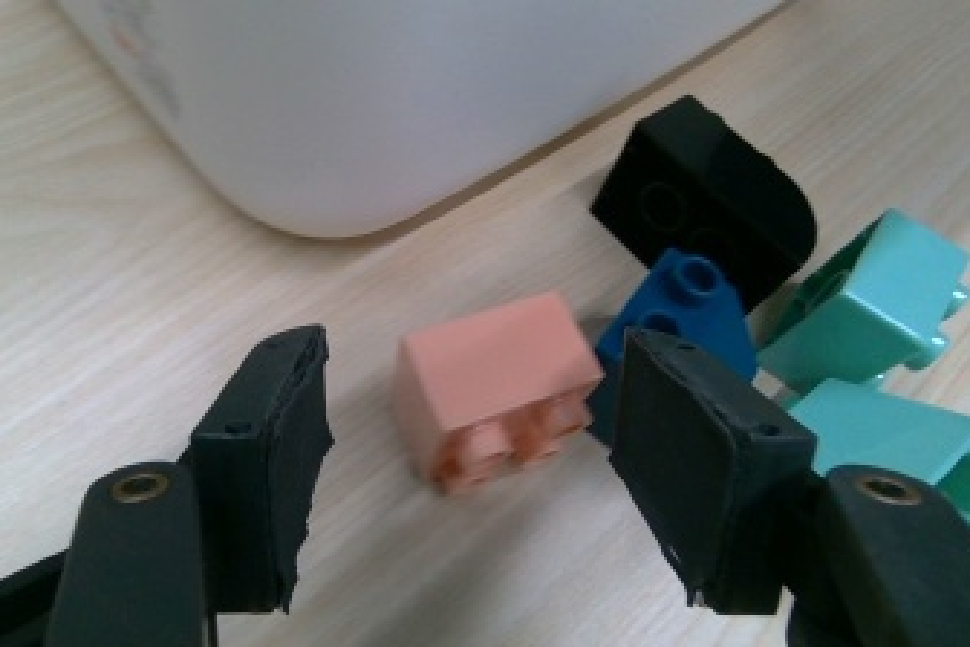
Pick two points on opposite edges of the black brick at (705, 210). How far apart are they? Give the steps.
Real span: about 4.6 cm
Opposite edges: (627, 145), (787, 278)
Apparent span = sqrt((787 - 627)^2 + (278 - 145)^2) = 208 px
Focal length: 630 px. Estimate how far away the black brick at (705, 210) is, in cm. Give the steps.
Depth = focal length * real span / apparent span = 630 * 4.6 / 208 = 13.9 cm
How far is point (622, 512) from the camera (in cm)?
13.2
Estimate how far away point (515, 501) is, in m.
0.130
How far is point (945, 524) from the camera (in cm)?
6.2
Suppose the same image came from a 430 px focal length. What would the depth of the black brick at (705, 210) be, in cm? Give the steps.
Depth = focal length * real span / apparent span = 430 * 4.6 / 208 = 9.5 cm
